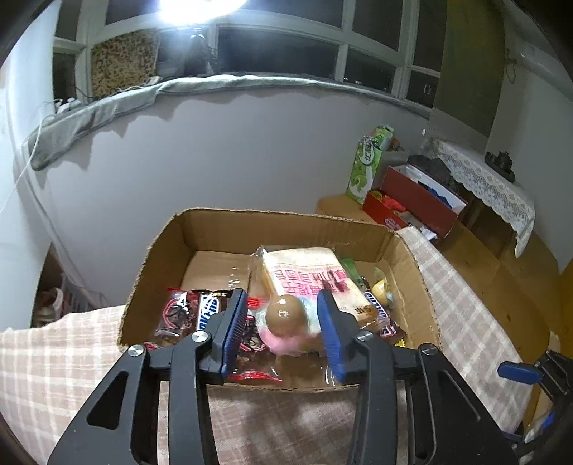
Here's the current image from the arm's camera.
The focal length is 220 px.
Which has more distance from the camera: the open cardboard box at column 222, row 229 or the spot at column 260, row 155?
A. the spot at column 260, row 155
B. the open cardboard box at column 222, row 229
A.

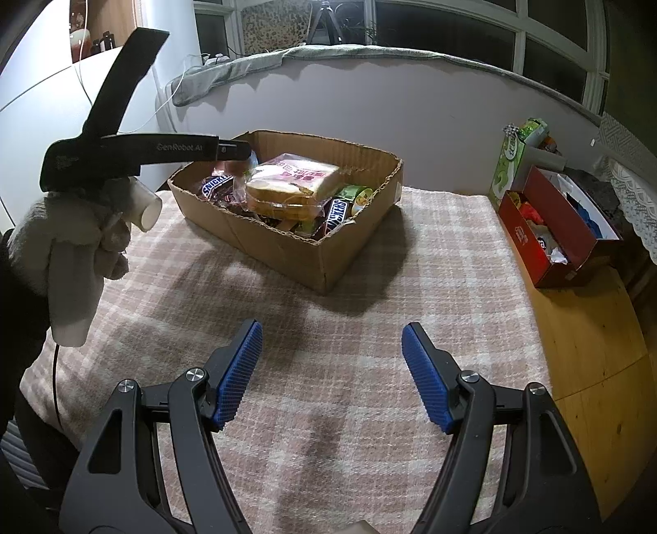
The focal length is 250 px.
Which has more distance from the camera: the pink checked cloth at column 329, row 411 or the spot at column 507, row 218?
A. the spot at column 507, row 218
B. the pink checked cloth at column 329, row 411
A.

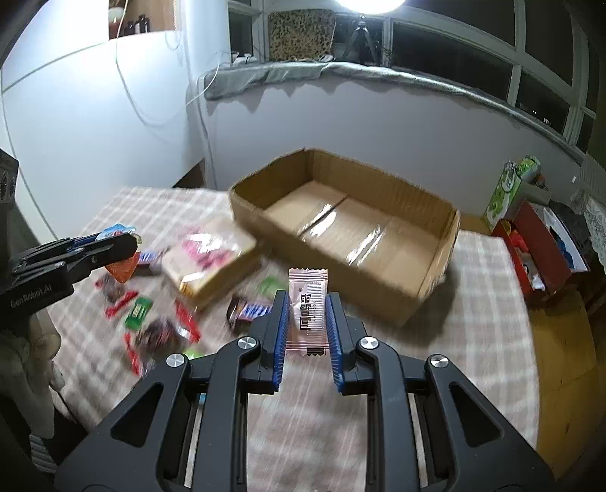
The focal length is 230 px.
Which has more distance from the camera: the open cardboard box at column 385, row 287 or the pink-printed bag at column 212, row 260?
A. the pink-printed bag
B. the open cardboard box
A.

